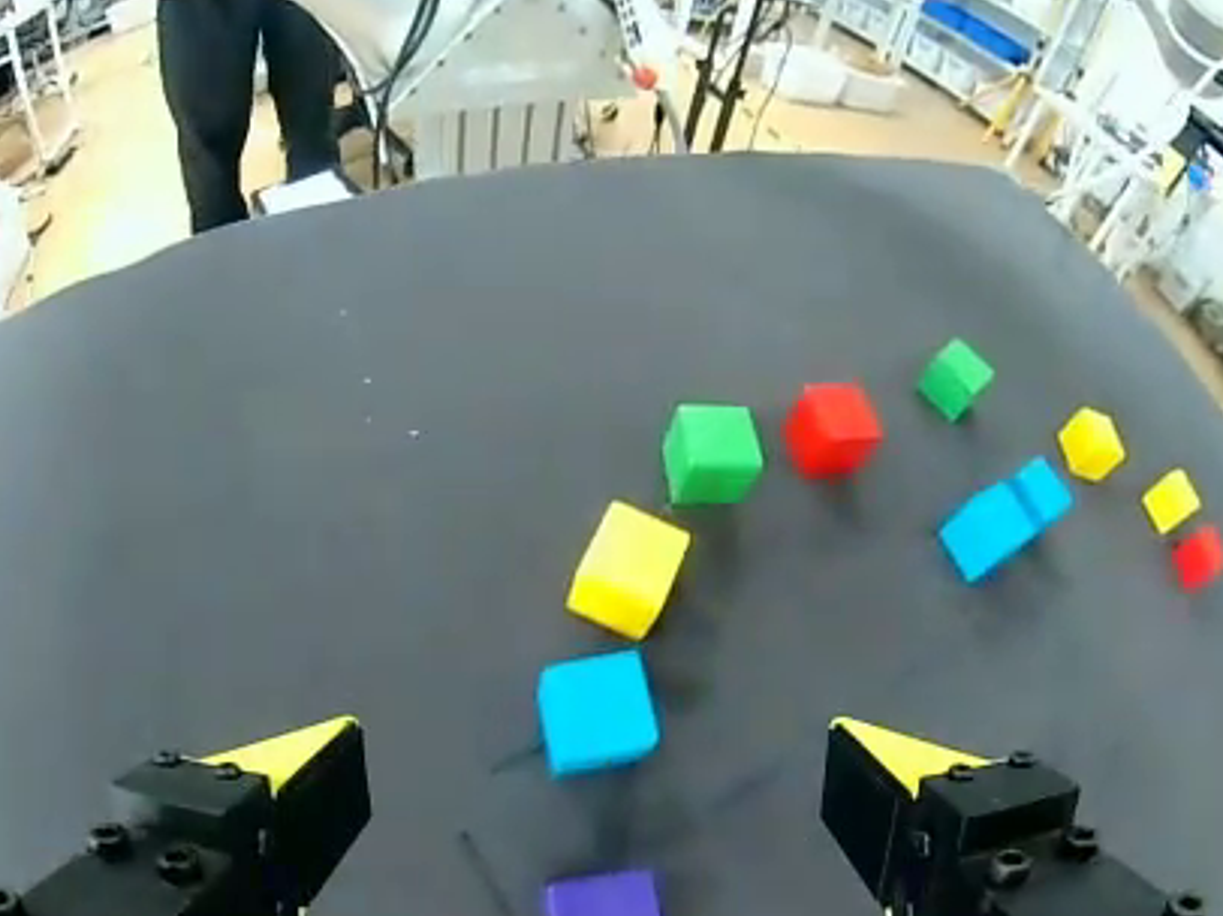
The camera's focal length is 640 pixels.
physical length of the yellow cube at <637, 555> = 0.041 m
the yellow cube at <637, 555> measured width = 0.029 m
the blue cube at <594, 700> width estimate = 0.033 m
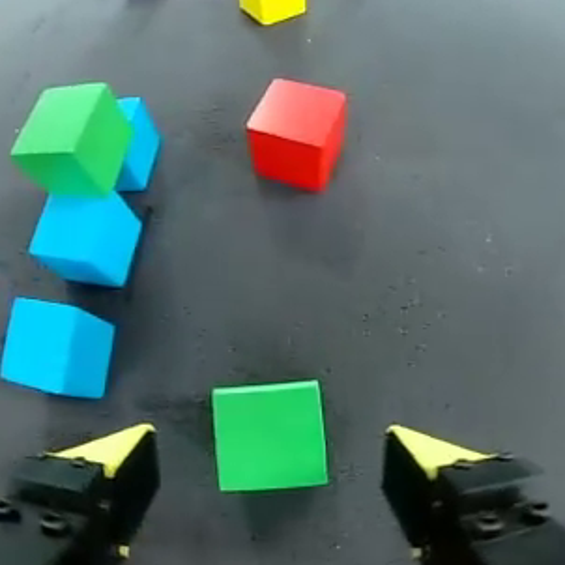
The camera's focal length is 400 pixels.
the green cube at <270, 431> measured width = 0.030 m
